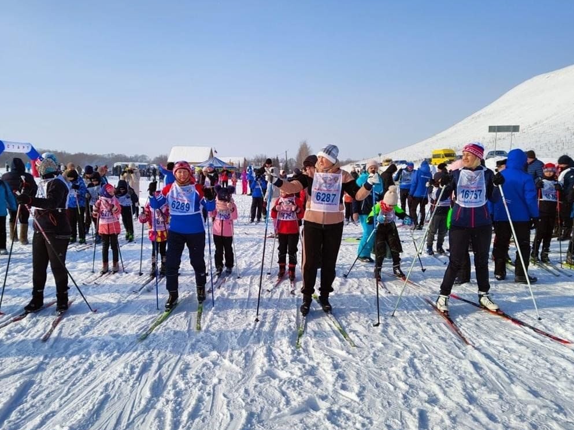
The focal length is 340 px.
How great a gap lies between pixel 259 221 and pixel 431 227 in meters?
7.44

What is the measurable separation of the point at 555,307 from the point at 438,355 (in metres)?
2.64

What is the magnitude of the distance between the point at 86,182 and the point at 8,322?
5.36 meters

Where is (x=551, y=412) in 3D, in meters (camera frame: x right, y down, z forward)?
(2.12, 1.61, 2.90)

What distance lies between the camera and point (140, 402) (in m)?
2.79

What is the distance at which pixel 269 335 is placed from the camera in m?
4.15

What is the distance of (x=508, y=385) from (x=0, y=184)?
1058 cm

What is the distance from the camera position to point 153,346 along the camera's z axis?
3.77 metres

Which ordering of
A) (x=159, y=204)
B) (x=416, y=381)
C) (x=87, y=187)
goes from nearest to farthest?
1. (x=416, y=381)
2. (x=159, y=204)
3. (x=87, y=187)

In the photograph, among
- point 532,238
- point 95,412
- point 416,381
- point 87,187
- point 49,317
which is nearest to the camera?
point 95,412

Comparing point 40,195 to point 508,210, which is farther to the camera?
point 508,210

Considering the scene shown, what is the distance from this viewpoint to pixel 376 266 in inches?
219

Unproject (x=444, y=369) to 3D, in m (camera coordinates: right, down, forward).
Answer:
(1.56, 1.55, 3.51)

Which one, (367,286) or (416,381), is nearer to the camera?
(416,381)

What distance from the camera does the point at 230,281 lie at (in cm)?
627

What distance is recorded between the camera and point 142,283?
601 centimetres

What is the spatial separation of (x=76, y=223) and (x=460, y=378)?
10322mm

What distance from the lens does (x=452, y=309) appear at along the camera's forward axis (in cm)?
514

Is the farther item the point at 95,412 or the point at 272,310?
the point at 272,310

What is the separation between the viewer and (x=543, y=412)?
289 centimetres

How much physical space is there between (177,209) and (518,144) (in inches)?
2492

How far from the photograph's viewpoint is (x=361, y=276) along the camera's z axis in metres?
6.75

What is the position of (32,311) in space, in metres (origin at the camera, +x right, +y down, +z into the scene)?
(-3.65, 1.39, 4.54)
